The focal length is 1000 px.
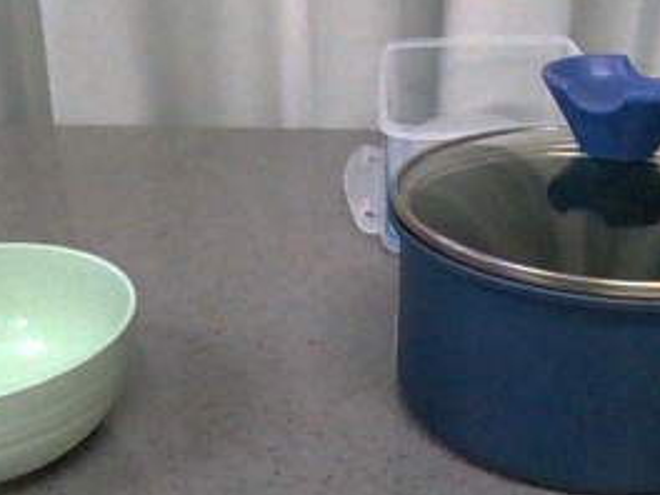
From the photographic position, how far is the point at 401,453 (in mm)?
382

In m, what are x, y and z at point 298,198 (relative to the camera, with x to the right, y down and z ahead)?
(-0.020, -0.030, 0.645)

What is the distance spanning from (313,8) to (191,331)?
0.34 meters

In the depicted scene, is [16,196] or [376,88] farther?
[376,88]

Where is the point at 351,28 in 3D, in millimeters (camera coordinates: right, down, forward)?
(16, -156, 749)

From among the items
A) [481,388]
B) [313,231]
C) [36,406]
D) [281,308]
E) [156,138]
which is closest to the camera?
[36,406]

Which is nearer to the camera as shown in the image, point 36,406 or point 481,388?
point 36,406

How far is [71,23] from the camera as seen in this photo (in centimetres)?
76.6

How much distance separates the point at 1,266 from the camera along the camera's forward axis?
428 mm

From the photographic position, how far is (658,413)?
0.34 metres

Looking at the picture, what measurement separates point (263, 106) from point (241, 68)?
0.106 feet

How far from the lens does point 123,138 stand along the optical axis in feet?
2.49

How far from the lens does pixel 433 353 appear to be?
1.225ft

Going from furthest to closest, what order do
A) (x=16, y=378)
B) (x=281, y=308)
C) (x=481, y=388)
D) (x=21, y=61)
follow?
(x=21, y=61) > (x=281, y=308) > (x=16, y=378) > (x=481, y=388)

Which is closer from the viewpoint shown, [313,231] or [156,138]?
[313,231]

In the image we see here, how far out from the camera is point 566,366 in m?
0.33

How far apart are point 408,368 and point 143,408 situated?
0.11 meters

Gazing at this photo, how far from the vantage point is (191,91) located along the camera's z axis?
801mm

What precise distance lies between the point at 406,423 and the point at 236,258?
0.19 meters

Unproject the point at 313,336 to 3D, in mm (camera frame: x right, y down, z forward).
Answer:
(-8, 43, 474)

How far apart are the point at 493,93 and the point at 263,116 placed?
0.18 metres

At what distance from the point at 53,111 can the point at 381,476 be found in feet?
1.73

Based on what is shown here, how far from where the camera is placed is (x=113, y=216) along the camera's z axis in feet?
2.04
